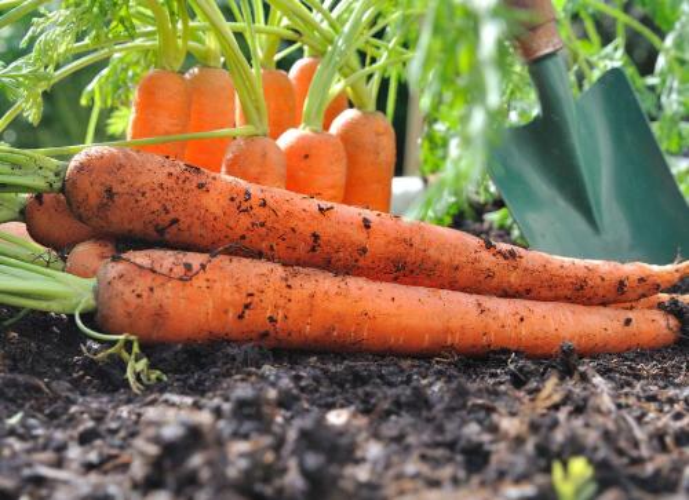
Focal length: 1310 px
Input: Next: overall length of the carrot root at 349,313.
Output: 17.9 cm
Input: Say how far the muddy carrot at 54,222 is from the carrot root at 349,313.
Output: 9.8 cm
Input: Depth estimate for the green stalk at 149,139, please.
Output: 44.2 cm
